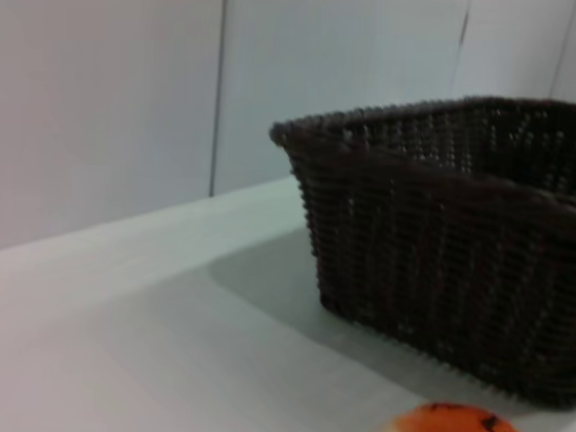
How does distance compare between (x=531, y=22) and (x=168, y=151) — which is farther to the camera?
(x=531, y=22)

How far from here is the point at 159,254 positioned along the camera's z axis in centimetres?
45.1

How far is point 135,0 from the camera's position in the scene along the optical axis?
0.428 m

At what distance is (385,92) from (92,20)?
364mm

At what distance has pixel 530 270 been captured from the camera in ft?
0.958

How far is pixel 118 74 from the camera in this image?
17.33 inches

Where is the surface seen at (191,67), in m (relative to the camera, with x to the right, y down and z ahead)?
(-0.078, -0.121, 0.485)

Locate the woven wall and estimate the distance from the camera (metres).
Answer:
[449, 271], 0.323 metres

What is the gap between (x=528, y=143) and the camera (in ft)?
1.825

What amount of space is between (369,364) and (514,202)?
0.135 meters

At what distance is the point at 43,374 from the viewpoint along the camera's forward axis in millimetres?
313

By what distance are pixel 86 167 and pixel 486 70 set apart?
58.7cm

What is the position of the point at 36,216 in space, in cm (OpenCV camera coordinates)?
(-18.2, 0.0, 43.5)

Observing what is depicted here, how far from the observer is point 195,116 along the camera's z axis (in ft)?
1.665

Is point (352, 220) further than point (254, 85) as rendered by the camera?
No

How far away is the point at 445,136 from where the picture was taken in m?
0.499

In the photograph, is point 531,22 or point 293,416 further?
point 531,22

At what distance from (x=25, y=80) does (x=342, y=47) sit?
1.039 feet
